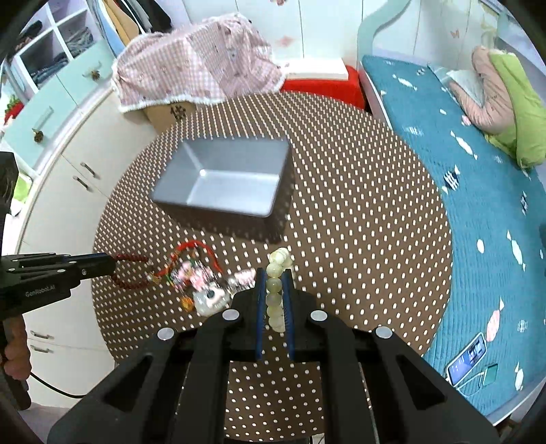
The vector from point 259,250 to the empty grey box @ 225,180 has a length of 0.112 m.
Of point 319,233 and the empty grey box @ 225,180, the one with the larger depth is the empty grey box @ 225,180.
Taking depth into account, point 336,98 and point 319,233 are 1.170 m apart.
From point 267,223 to point 266,208 it is 0.068 m.
Checking point 267,223 against point 219,233, the farther from the camera turns out to be point 219,233.
